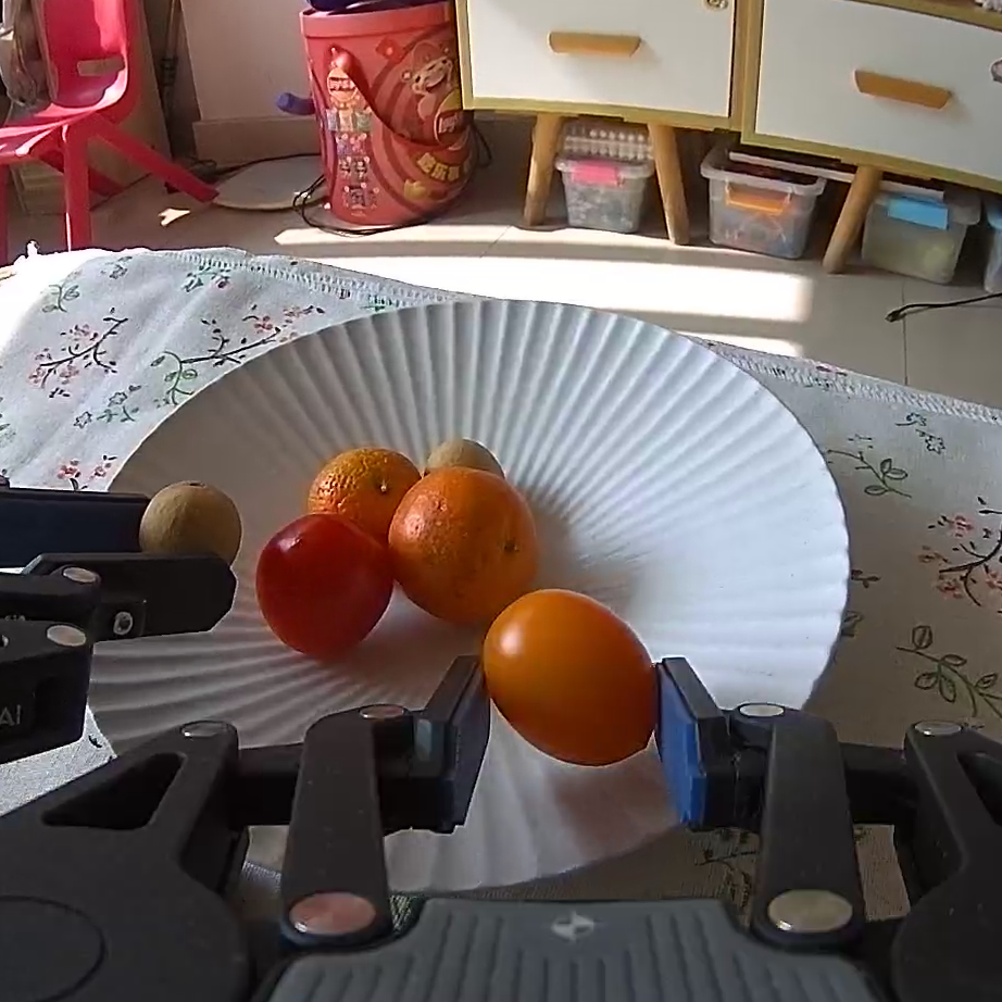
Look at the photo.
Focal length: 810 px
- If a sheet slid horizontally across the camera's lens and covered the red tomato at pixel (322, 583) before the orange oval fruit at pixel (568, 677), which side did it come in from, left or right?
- left
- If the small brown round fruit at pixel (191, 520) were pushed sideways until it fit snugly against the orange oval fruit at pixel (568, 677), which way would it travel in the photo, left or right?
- right
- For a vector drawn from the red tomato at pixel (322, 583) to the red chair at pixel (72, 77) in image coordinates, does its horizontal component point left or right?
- left
